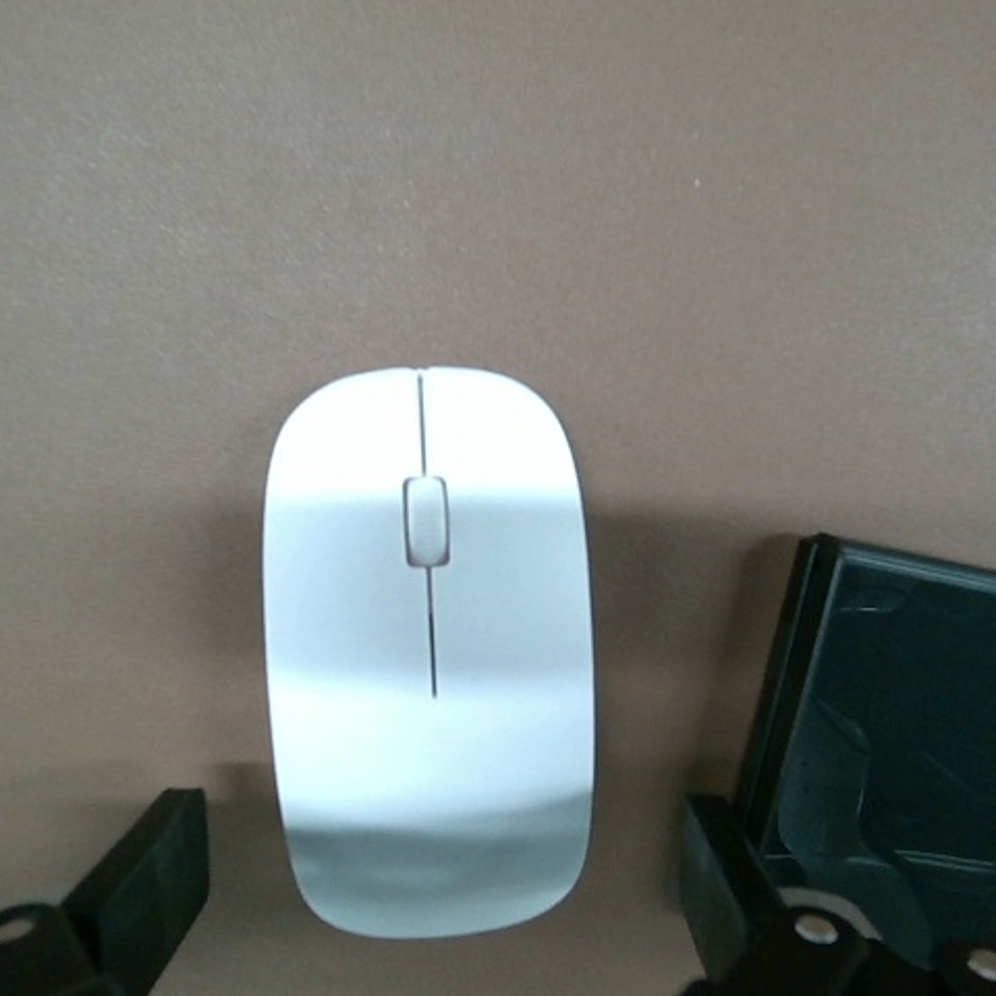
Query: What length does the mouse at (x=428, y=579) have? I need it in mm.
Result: approximately 112 millimetres
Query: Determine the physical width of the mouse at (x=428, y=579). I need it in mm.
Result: approximately 60 millimetres
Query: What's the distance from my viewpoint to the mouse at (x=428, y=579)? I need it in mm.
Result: approximately 146 millimetres
